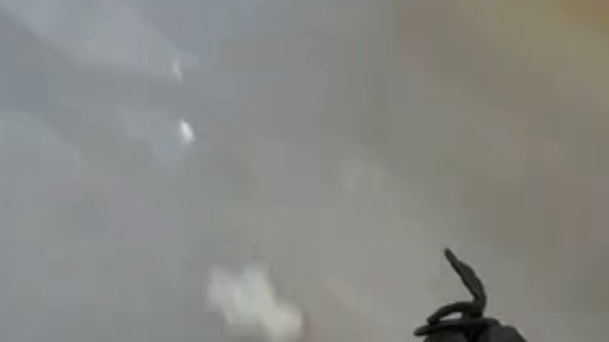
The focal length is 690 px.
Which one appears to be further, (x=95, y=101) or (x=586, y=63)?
(x=95, y=101)

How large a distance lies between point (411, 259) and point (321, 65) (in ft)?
0.239

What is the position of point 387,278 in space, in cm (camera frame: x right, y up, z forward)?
(2.7, -3.4, 21.9)

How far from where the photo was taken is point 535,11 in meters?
0.208

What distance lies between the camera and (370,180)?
0.742 feet

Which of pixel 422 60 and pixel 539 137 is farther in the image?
pixel 422 60

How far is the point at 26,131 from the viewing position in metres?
0.301

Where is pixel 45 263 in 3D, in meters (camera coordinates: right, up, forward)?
(-0.099, -0.037, 0.288)

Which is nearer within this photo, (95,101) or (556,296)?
(556,296)

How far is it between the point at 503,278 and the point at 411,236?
1.28 inches

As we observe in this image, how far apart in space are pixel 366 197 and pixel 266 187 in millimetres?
38

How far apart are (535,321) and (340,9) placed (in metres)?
0.121

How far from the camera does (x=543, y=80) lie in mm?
204

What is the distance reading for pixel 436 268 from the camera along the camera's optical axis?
8.32 inches

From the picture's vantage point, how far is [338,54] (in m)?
0.238

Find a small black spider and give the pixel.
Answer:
(458,302)

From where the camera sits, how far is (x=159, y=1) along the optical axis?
27.7 centimetres

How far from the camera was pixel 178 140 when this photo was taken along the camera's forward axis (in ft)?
0.869
